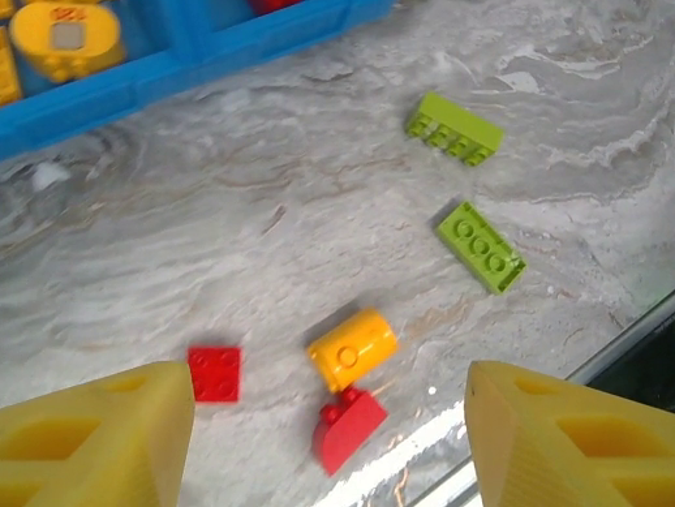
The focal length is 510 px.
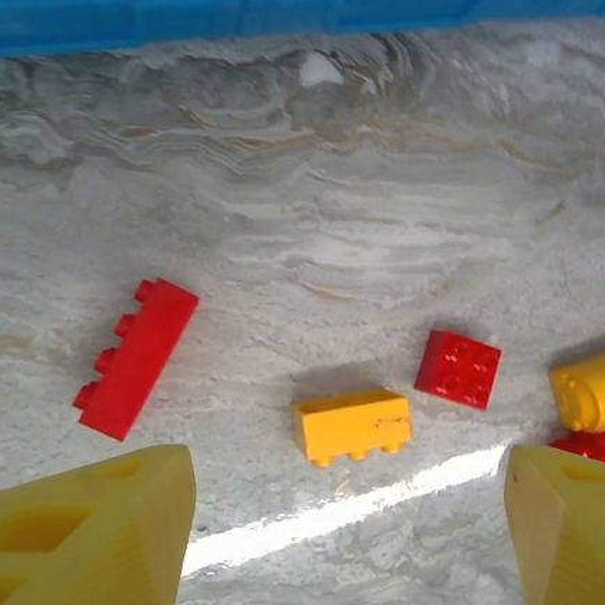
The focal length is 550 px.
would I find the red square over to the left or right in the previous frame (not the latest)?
left
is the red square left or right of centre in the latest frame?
right
